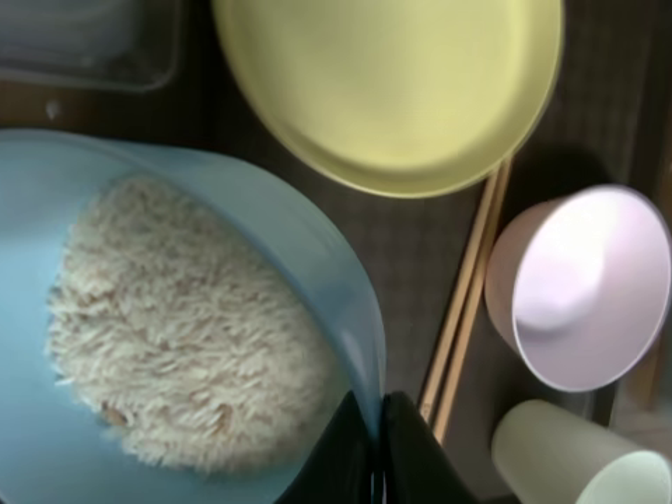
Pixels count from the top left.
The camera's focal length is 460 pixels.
the spot at <524, 48> depth value = 252 mm.
the spot at <515, 27> depth value = 251 mm.
the spot at <178, 58> depth value = 215 mm.
